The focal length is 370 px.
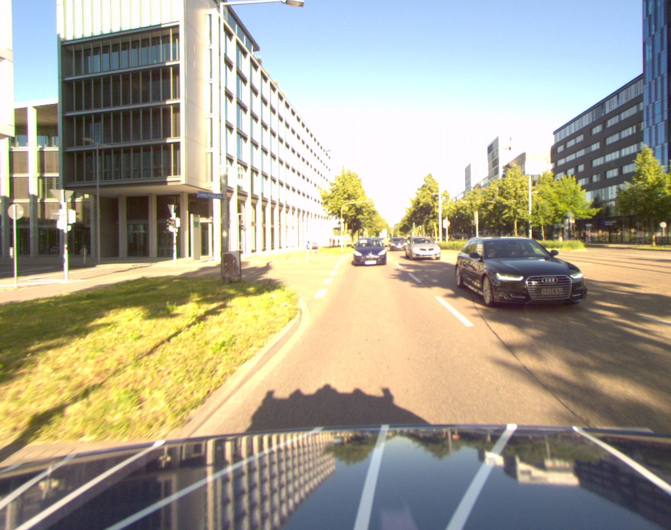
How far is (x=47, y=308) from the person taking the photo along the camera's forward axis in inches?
438

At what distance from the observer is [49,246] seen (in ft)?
181

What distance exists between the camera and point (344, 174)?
4994cm

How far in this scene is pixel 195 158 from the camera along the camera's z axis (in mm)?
35991

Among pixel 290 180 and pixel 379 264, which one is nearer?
pixel 379 264

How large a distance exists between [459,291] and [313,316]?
184 inches

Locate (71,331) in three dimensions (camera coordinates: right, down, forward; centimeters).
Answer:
(-488, 121, 796)

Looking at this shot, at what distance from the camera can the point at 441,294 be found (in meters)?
10.4

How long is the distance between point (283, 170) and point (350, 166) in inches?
550

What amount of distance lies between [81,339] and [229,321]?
7.63ft

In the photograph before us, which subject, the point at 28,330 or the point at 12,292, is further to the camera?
the point at 12,292

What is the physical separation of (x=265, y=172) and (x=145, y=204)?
1472 cm

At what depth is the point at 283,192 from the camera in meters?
61.5

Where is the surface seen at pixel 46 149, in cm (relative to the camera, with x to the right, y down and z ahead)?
(-3812, -1579, 5527)

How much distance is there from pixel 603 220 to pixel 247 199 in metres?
66.3

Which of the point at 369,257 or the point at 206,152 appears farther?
the point at 206,152

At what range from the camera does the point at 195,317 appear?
28.0 ft

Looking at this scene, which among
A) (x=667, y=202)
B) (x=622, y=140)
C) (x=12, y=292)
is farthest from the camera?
(x=622, y=140)

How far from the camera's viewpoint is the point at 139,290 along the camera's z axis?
47.4 ft

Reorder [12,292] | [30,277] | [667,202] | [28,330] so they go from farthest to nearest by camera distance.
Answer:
[667,202] → [30,277] → [12,292] → [28,330]

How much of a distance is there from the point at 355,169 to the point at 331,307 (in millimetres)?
44195

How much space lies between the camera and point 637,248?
35.0m

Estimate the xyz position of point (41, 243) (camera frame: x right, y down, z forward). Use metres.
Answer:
(-38.00, -3.07, 55.22)
